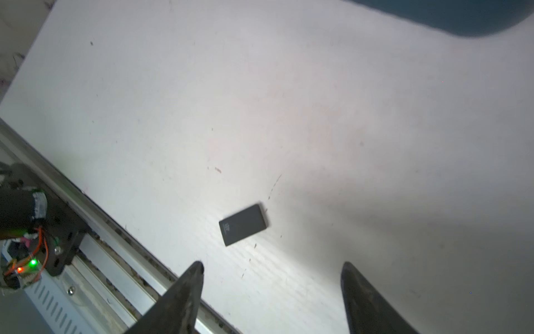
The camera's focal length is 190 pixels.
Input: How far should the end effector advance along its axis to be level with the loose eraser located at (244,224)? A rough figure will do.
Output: 3 inches
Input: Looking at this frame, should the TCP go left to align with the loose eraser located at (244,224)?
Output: Yep
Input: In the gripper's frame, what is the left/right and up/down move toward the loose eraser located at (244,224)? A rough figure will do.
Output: Left: 1 inch, down: 2 inches
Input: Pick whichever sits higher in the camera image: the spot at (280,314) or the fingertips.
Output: The fingertips
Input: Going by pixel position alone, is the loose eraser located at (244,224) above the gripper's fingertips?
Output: Yep
